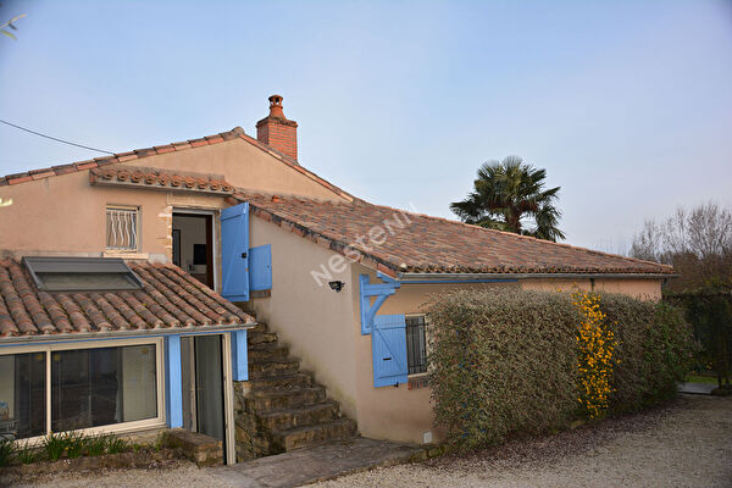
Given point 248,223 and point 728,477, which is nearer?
point 728,477

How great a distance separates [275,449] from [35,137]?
9.54 meters

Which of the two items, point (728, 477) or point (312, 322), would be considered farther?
point (312, 322)

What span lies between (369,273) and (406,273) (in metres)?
1.07

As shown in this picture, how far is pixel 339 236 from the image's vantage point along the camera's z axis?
862cm

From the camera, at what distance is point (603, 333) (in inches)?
346

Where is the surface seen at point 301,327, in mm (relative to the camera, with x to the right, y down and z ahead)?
(-1170, 1526, 9359)

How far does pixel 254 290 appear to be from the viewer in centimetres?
1054

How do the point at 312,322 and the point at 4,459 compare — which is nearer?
the point at 4,459

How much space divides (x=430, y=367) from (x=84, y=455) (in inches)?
200

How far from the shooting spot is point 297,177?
40.7 feet

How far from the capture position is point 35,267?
828 centimetres

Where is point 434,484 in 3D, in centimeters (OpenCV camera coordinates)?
(78, 274, 582)

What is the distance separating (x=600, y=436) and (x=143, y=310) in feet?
24.0

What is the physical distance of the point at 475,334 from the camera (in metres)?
6.75

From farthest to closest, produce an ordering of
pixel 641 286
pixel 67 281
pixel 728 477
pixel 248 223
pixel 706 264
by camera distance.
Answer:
pixel 706 264 > pixel 641 286 > pixel 248 223 > pixel 67 281 > pixel 728 477

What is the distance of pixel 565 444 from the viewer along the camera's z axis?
746cm

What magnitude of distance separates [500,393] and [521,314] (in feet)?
4.01

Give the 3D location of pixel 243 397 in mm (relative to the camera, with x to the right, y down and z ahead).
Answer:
(-2024, 2528, 8461)

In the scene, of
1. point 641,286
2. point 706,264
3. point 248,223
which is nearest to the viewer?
point 248,223

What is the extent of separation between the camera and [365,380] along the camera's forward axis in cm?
823

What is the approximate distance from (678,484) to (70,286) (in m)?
8.75

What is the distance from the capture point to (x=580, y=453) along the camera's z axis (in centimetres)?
704
